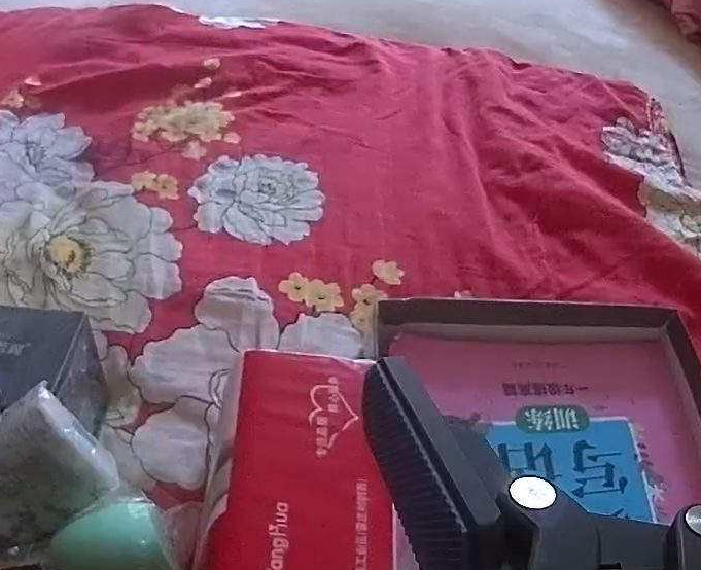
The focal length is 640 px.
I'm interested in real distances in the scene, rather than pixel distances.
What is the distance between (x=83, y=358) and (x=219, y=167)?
23.9 centimetres

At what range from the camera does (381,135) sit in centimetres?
55.5

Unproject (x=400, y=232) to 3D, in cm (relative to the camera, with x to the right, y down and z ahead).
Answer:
(3.8, -3.8, 47.0)

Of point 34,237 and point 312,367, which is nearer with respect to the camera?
point 312,367

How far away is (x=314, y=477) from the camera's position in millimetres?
239

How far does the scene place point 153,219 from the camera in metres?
0.446

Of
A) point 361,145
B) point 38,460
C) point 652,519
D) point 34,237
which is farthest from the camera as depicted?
point 361,145

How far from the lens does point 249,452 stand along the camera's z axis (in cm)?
24.1

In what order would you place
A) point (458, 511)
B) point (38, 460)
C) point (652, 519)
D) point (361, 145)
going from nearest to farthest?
point (458, 511) < point (38, 460) < point (652, 519) < point (361, 145)

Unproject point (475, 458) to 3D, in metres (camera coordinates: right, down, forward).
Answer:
(0.020, 0.027, 0.097)

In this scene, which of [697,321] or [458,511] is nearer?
[458,511]

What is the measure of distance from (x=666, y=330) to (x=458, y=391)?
0.546 ft

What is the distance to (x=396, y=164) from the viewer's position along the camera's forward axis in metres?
0.528

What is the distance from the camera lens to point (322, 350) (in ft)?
1.258

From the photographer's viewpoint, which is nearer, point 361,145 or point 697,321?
point 697,321

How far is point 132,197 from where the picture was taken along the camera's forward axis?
0.456m

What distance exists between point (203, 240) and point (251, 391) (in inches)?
7.93

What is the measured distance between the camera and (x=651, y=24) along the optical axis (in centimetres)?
87.4

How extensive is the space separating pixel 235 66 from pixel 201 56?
0.038 metres

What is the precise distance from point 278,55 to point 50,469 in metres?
0.490

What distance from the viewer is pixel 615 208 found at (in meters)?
0.485

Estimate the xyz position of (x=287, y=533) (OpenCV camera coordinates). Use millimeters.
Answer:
(-19, 91, 221)

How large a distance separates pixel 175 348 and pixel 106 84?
321 millimetres
